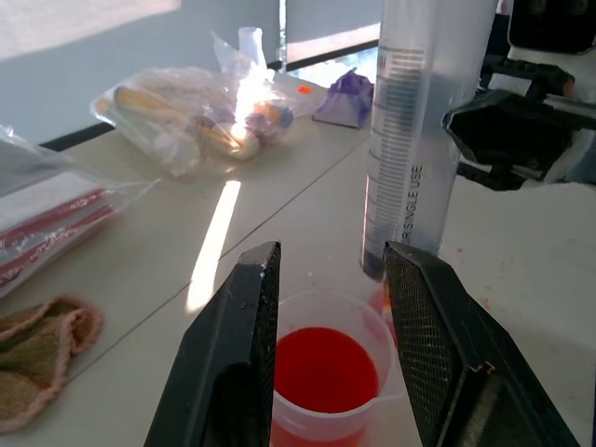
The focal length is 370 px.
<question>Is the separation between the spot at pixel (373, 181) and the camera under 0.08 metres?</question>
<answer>No.</answer>
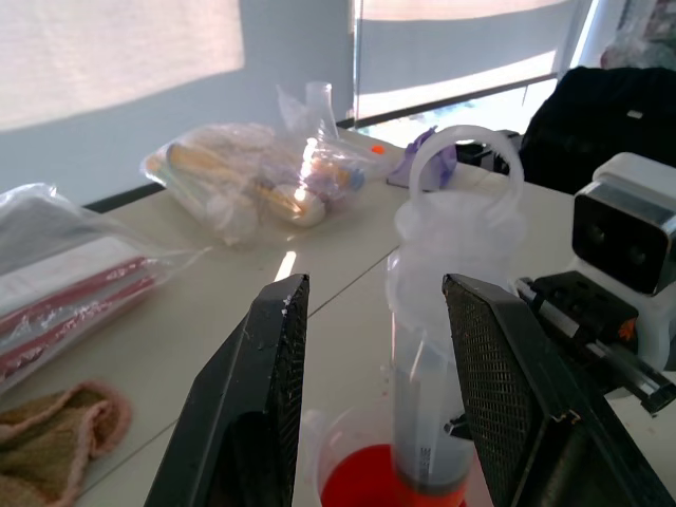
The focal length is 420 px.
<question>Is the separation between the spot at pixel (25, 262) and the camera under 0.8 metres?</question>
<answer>Yes.</answer>
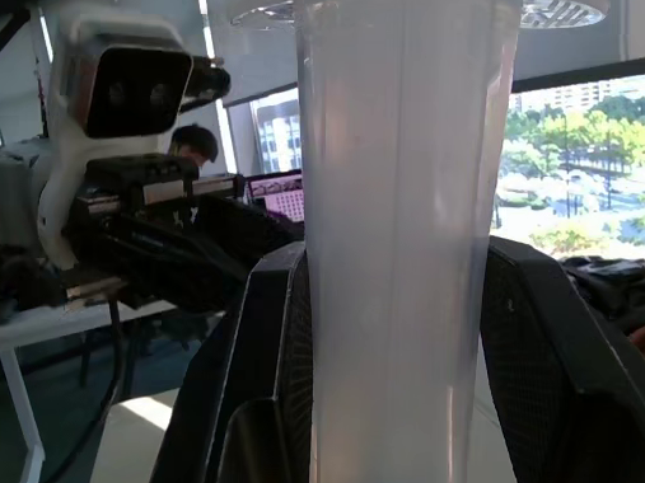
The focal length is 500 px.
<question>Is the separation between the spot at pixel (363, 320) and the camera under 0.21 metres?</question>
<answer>Yes.</answer>
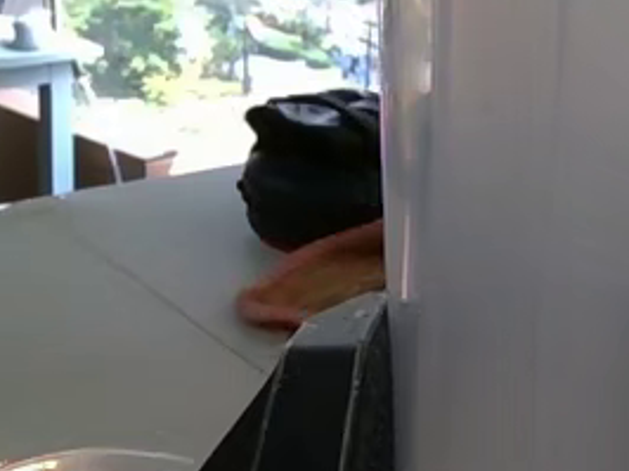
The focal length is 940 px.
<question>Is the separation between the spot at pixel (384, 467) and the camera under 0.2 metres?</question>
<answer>Yes.</answer>
